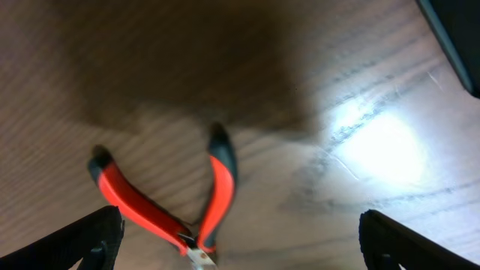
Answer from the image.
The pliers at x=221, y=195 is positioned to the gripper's left.
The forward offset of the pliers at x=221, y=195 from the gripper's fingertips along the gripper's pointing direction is 33 mm.
